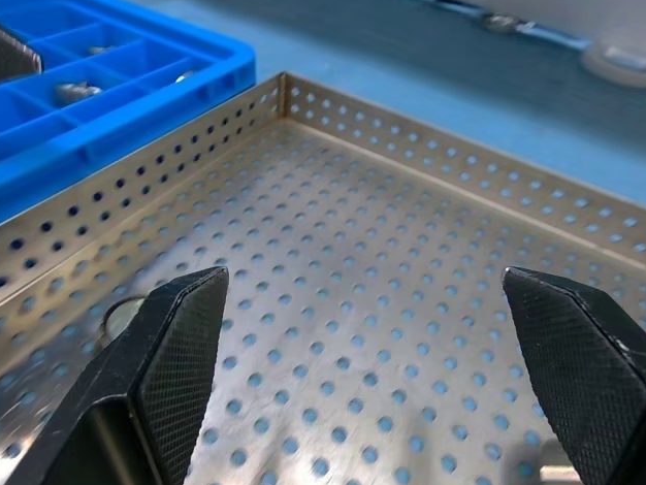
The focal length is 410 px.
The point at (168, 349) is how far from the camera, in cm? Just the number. 6.8
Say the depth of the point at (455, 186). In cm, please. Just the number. 29.6
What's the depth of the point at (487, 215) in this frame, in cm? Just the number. 28.3
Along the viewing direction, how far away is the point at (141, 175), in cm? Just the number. 24.2
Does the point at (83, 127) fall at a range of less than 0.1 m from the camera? no
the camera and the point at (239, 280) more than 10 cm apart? yes
